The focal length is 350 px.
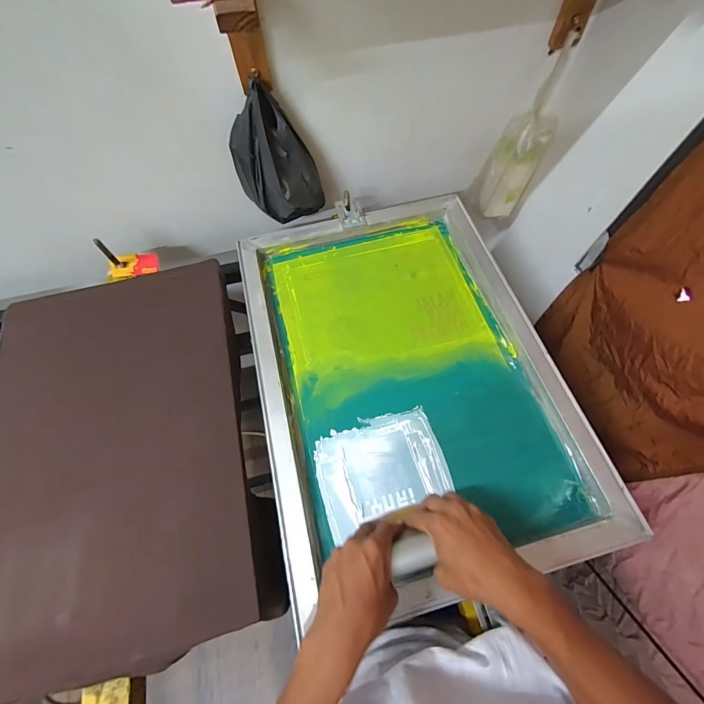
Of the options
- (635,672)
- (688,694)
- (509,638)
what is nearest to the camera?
(635,672)

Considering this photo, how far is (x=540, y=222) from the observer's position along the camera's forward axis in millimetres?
850

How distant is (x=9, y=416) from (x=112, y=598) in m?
0.35

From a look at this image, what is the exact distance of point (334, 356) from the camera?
24.04 inches

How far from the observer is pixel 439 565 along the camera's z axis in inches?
14.06

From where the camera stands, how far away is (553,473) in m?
0.52

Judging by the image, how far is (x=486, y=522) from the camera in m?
0.37

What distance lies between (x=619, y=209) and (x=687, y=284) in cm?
20.9

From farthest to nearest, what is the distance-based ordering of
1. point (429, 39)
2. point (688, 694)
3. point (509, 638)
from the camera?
point (429, 39) → point (688, 694) → point (509, 638)

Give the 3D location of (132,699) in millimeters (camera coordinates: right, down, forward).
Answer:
(-275, 437, 443)

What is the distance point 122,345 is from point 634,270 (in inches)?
36.13

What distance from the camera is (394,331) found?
0.63 metres

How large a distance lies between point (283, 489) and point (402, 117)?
777 millimetres

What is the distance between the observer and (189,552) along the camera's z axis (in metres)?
0.52

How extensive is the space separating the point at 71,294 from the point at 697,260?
1021 millimetres

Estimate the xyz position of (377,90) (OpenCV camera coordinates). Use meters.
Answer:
(0.052, -0.527, 0.710)

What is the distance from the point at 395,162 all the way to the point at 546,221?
0.38 metres

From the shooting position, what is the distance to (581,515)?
489 mm

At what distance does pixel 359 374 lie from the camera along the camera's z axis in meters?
0.59

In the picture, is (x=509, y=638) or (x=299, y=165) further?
(x=299, y=165)

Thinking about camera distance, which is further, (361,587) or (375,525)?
(375,525)

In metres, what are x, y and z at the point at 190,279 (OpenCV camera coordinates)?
(-0.312, -0.140, 0.680)

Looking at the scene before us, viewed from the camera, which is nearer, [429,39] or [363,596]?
[363,596]
